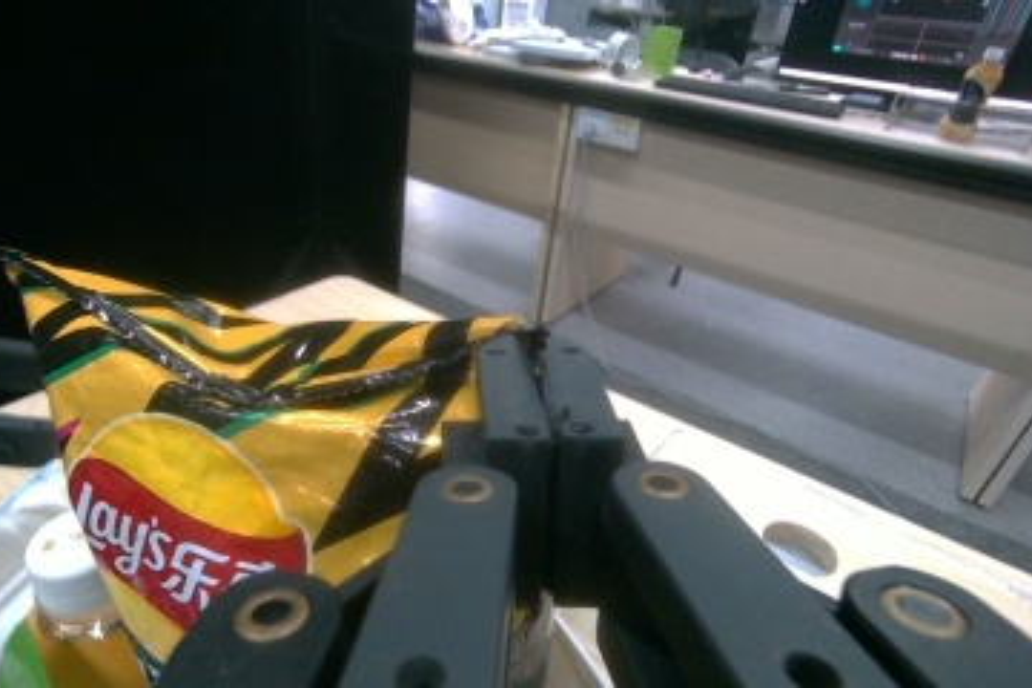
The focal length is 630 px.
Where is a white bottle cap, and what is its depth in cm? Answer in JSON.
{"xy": [61, 569], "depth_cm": 18.7}
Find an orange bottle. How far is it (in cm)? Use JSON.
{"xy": [67, 652], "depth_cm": 19.1}
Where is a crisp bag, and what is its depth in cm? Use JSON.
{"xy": [236, 454], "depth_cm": 12.4}
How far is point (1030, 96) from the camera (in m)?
1.339
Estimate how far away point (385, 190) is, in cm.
145.5
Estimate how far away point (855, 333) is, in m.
2.041
